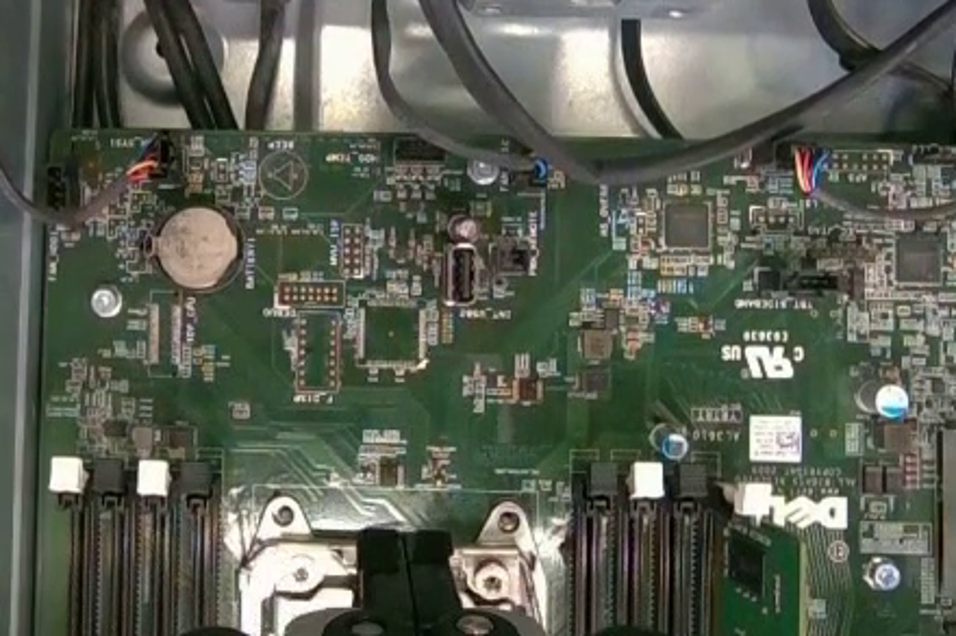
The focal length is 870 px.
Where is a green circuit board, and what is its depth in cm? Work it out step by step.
Location: (353, 328)
Endpoints: (43, 407), (939, 443)
Size in pixels = √((939 - 43)² + (443 - 407)²) = 897 px
Physical size ≈ 22.5 cm
Distance = focal length × physical size / size in pixels = 870 × 22.5 / 897 = 21.8 cm
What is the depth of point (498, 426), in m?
0.215
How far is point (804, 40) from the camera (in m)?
0.232
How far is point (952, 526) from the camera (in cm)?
20.7
